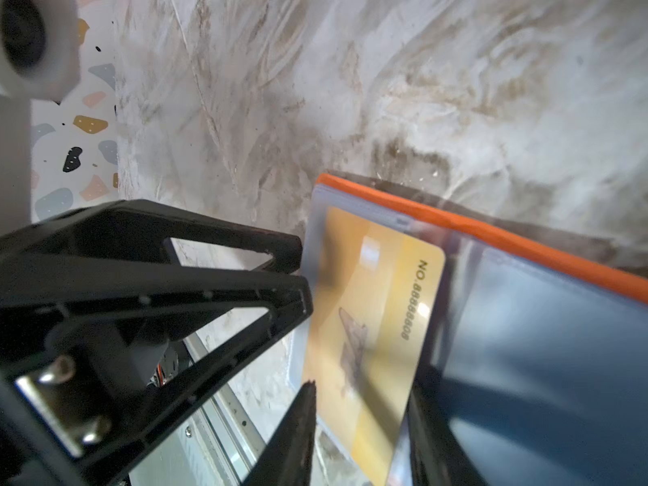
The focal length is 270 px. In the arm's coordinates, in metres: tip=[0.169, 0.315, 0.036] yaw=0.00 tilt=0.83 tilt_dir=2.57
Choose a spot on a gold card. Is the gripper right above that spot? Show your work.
Gold card: at (379, 269)
Going straight down, the gripper lands at: (370, 389)
Error right in the image ≈ 0.004 m
Error up in the image ≈ 0.041 m
Image right, in the arm's axes = (cos(yaw), sin(yaw)) = (cos(0.00), sin(0.00)) = (1.000, 0.000)
Image up, in the arm's axes = (-sin(yaw), cos(yaw)) = (0.000, 1.000)
Move = error right × image right + error up × image up = 0.004 × (1.000, 0.000) + 0.041 × (0.000, 1.000) = (0.004, 0.041) m
Goal = tip + move = (0.169, 0.315) + (0.004, 0.041) = (0.173, 0.356) m
Distance to move = √(0.004² + 0.041²) = 0.041 m
Lined up (within 0.02 m)? 0.041 ≥ 0.02, so no
